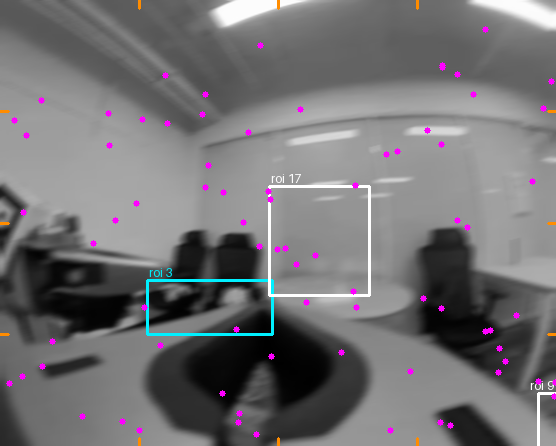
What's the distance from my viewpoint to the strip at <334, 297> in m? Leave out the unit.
1.0
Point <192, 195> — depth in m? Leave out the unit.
2.3
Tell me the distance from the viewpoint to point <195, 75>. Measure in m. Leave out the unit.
2.2
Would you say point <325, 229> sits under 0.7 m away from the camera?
No.
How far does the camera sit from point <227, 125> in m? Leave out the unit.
2.2
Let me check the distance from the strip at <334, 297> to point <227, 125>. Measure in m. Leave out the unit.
2.3
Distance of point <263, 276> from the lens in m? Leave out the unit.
1.9
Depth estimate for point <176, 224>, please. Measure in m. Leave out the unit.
2.1
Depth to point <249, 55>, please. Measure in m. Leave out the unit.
2.0
